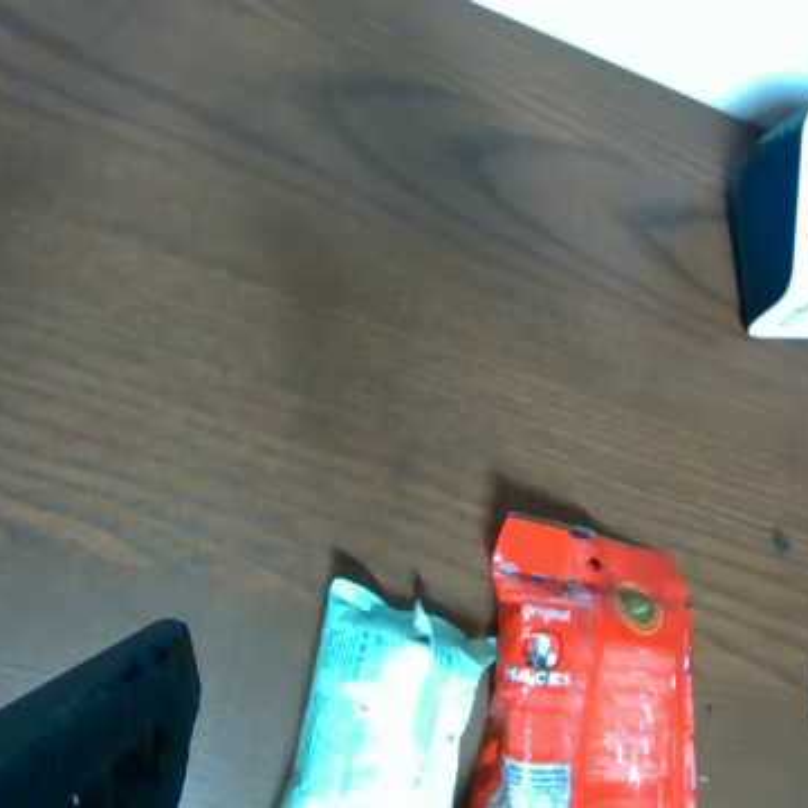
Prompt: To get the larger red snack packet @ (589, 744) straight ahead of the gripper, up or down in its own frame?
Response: Down

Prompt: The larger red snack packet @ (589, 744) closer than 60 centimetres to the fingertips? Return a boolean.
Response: True

